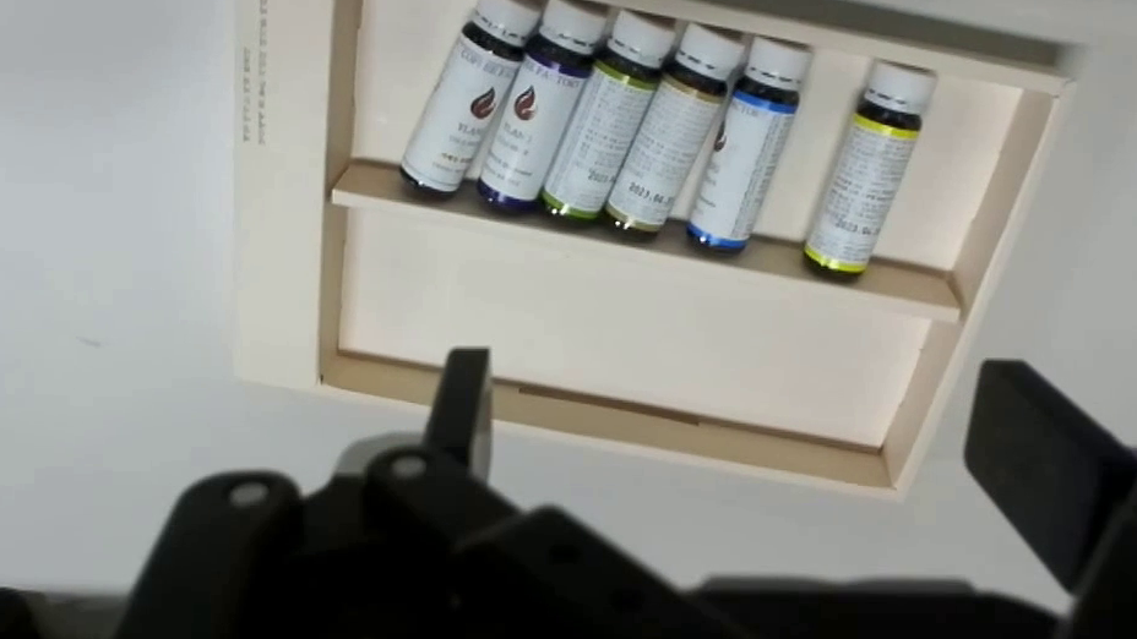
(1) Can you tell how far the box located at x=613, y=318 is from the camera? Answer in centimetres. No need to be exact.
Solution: Depth: 37 centimetres.
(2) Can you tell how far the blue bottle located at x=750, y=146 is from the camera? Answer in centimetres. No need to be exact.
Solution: Depth: 32 centimetres.
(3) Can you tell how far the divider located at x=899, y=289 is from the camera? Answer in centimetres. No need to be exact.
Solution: Depth: 35 centimetres.
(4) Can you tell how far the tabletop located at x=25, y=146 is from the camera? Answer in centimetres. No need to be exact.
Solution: Depth: 36 centimetres.
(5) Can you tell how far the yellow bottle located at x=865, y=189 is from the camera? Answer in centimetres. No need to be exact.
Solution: Depth: 32 centimetres.
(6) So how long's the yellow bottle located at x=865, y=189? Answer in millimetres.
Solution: Approximately 79 millimetres.
